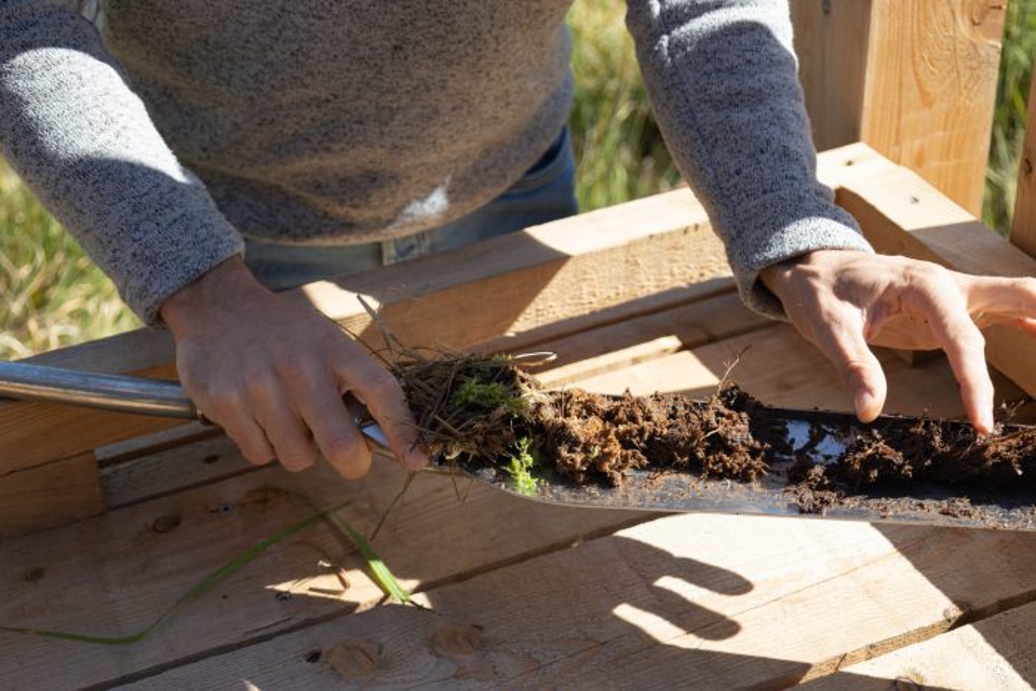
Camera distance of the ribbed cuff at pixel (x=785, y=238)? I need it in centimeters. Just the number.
125
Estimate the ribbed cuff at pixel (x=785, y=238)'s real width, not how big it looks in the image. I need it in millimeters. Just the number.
83
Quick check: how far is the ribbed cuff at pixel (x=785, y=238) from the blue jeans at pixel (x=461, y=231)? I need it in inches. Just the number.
18
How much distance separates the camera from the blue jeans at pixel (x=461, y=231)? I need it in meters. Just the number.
1.66
